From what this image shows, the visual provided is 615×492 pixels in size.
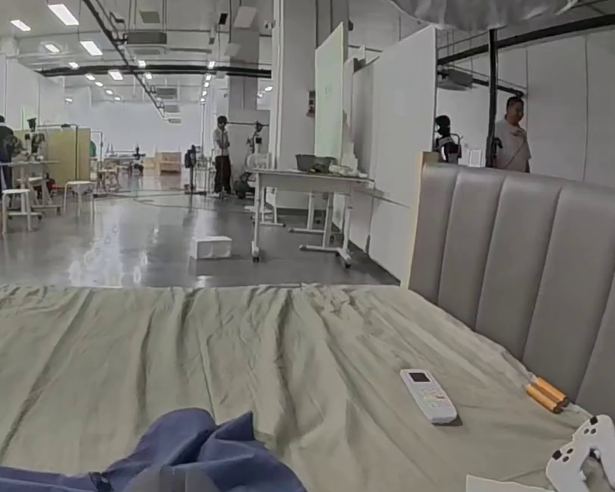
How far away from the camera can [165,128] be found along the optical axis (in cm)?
693.7

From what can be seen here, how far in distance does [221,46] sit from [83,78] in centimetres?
253.0

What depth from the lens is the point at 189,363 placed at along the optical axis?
650 millimetres

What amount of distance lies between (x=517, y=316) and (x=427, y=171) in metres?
0.479

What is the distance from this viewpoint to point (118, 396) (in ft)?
1.710

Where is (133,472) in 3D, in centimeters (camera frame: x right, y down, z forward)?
(-17.0, 23.7, 37.9)

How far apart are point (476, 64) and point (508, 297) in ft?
32.155

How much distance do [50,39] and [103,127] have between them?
2.149m

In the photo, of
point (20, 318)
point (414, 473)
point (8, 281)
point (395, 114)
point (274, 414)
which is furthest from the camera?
point (395, 114)

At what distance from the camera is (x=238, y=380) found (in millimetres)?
620

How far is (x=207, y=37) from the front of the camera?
730.2 centimetres

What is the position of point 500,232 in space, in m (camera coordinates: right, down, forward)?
(0.410, -0.034, 0.872)

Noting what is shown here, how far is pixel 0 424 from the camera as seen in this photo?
39.5 centimetres

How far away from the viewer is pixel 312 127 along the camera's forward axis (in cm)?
598.2

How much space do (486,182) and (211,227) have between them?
13.601ft

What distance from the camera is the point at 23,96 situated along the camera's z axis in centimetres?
624.3

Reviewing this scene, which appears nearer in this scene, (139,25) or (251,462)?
(251,462)

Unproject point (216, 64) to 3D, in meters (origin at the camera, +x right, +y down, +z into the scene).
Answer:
(-1.424, -3.202, 7.087)

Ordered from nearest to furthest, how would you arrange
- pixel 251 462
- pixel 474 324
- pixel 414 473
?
pixel 251 462 < pixel 414 473 < pixel 474 324

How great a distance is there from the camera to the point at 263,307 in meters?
0.947

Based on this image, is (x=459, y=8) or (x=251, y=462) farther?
(x=459, y=8)

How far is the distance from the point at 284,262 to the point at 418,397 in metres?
2.946

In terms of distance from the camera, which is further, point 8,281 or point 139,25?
point 139,25
